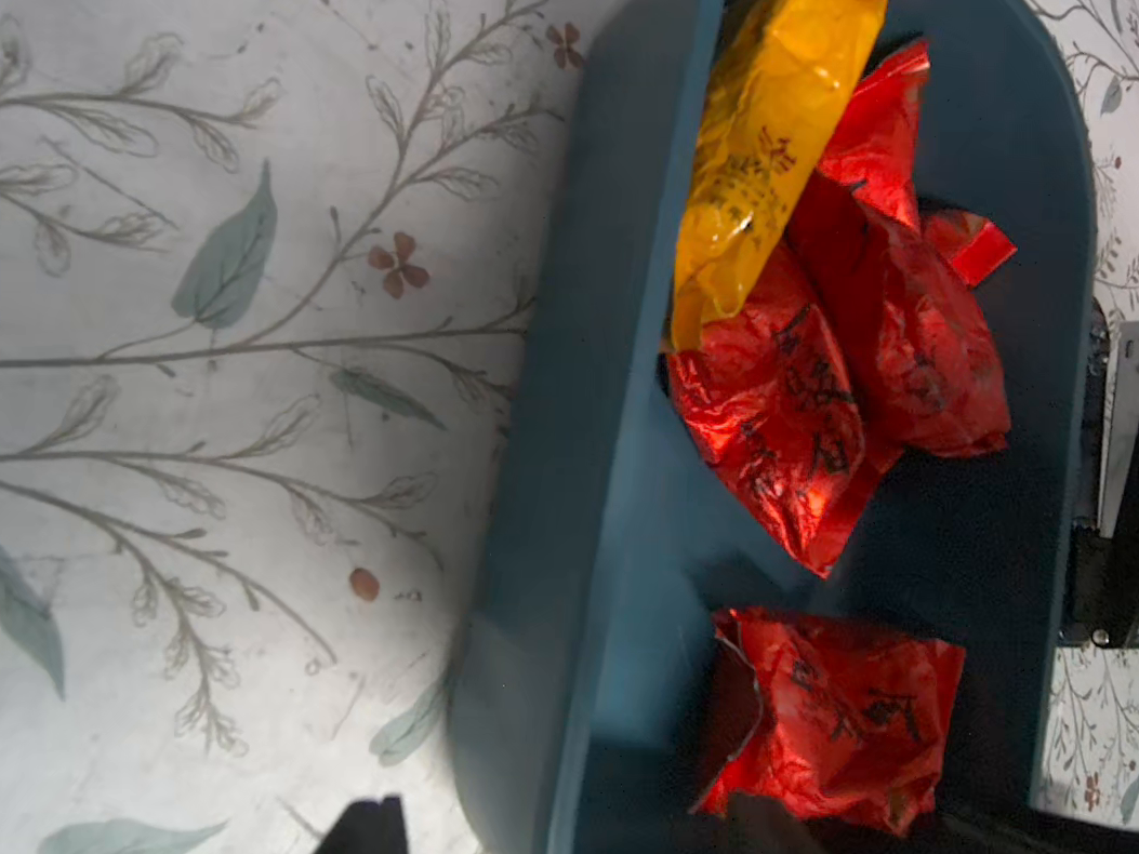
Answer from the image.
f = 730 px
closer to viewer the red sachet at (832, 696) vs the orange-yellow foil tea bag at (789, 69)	The orange-yellow foil tea bag.
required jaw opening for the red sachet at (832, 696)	0.06 m.
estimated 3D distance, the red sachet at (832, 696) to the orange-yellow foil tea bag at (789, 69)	0.15 m.
